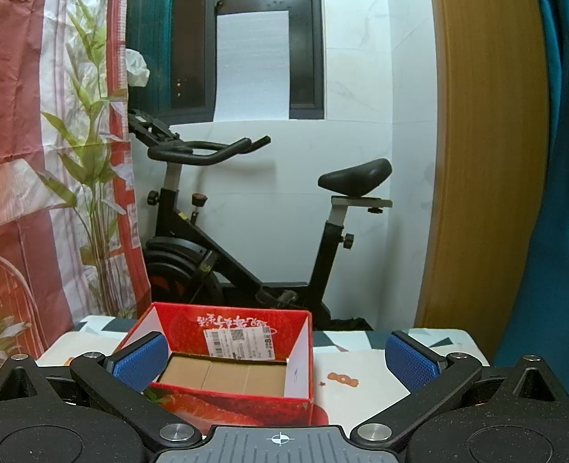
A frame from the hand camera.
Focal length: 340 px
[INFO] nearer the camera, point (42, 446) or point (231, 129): point (42, 446)
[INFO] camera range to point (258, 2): 126.3 centimetres
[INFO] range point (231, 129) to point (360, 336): 95.7 centimetres
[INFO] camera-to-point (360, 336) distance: 71.1 centimetres
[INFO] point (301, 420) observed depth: 37.9 centimetres
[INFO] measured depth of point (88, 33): 66.1 centimetres
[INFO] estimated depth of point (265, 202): 136.4 centimetres
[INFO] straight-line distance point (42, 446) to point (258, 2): 163.4 centimetres
